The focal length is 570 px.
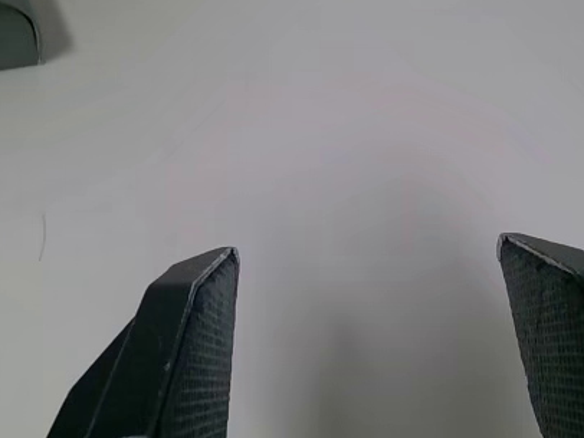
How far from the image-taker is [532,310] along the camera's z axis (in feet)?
0.283

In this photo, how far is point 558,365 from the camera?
7.6 centimetres

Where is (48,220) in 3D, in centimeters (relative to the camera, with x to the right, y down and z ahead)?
(-7.8, 0.1, 18.3)

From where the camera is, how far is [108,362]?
6.7 cm

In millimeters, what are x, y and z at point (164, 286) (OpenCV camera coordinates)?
(-17, 9, 76)

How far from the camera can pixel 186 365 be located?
6.8cm

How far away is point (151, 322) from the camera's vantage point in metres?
0.070

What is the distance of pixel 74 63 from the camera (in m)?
0.224

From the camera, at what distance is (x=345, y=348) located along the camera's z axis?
14.8cm

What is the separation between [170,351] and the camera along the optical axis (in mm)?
66

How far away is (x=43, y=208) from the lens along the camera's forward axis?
0.609ft

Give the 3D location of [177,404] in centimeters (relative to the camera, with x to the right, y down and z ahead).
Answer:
(-1.3, 2.1, 6.5)
